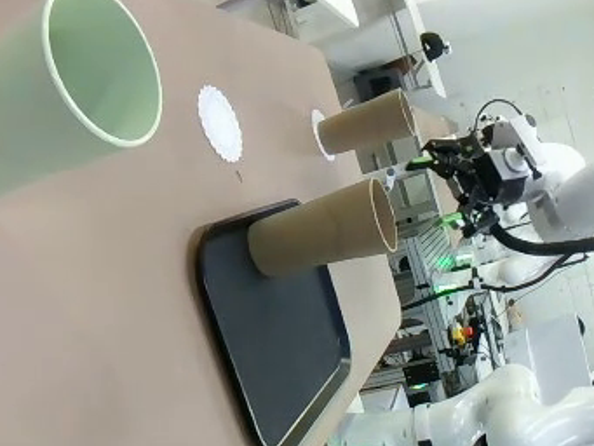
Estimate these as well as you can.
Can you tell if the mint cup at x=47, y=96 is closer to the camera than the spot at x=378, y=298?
yep
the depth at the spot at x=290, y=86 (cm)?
102.7
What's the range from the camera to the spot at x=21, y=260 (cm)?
40.3
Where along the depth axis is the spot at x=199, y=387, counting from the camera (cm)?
56.3
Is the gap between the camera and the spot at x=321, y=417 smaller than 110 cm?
yep
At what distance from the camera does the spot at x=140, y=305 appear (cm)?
51.4
